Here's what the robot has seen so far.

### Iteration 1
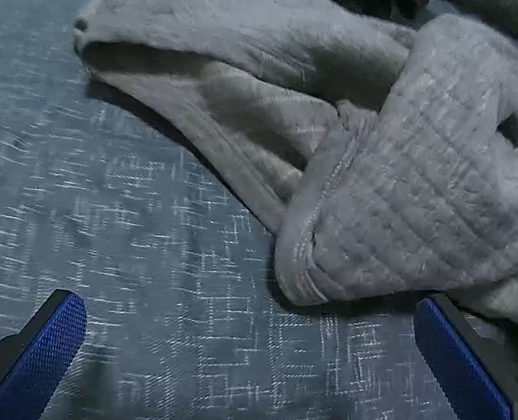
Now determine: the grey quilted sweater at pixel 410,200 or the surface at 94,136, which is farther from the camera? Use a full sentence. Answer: Of the grey quilted sweater at pixel 410,200 and the surface at 94,136, the more distant from the viewpoint is the surface at 94,136.
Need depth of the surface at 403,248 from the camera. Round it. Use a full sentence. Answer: Measured from the camera, the surface at 403,248 is 7 in away.

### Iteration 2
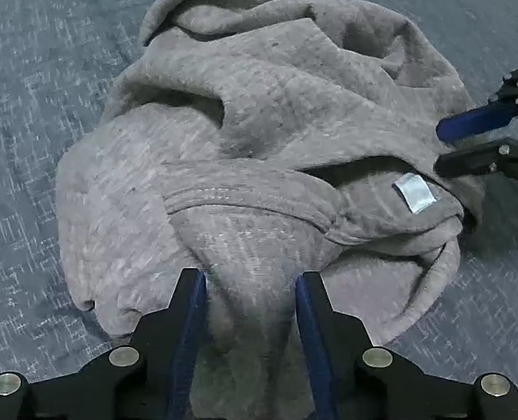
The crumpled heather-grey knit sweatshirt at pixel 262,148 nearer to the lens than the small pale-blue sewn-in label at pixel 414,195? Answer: Yes.
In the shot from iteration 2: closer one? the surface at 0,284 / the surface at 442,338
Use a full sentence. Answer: Comparing the surface at 0,284 with the surface at 442,338, the nearer to the camera is the surface at 0,284.
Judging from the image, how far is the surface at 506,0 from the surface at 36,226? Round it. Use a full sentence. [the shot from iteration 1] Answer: The surface at 36,226 lies at a distance from the surface at 506,0 of about 40 in.

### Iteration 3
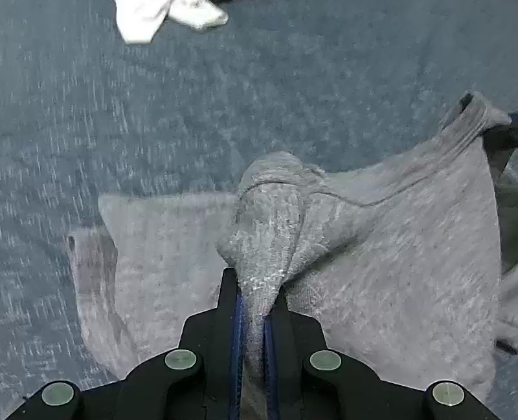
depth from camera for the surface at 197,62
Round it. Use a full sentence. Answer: The distance from the camera to the surface at 197,62 is 17 in.
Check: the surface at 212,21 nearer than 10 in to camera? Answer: No.
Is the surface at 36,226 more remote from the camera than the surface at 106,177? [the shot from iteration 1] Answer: No.
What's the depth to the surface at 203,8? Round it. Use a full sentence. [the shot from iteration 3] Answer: As far as I can tell, the surface at 203,8 is 19 in from the camera.

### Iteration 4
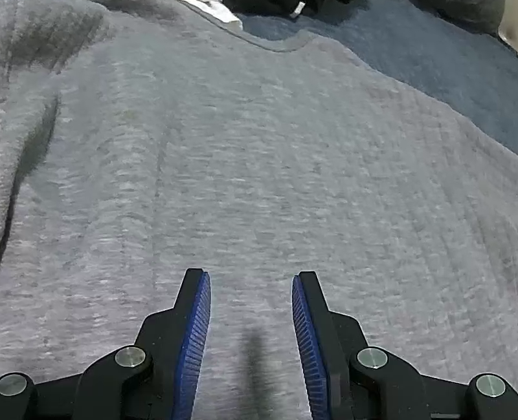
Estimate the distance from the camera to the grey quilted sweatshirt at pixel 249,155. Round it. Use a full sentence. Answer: The depth at the grey quilted sweatshirt at pixel 249,155 is 10 in.
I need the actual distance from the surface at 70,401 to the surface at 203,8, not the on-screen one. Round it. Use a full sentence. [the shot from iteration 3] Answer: From the surface at 70,401 to the surface at 203,8 it is 21 in.
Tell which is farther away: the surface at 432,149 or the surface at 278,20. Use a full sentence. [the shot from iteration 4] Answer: As for the surface at 432,149 and the surface at 278,20, the farther away is the surface at 278,20.
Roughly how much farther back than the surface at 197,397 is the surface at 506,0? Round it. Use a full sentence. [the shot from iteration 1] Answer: The front-to-back separation from the surface at 197,397 back to the surface at 506,0 is 22 in.
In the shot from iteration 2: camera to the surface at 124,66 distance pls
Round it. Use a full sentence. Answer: The surface at 124,66 sits 13 in from the camera.
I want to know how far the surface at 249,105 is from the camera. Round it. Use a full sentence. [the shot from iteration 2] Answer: The distance between the lens and the surface at 249,105 is 7 in.
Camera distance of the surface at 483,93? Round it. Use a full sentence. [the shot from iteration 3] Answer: The surface at 483,93 has a depth from the camera of 21 in.
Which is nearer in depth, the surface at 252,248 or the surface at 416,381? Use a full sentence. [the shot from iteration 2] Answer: Depth-wise, of the surface at 252,248 and the surface at 416,381, the nearer is the surface at 416,381.
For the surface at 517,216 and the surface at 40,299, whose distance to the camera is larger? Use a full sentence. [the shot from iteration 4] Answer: Of the surface at 517,216 and the surface at 40,299, the more remote from the camera is the surface at 517,216.
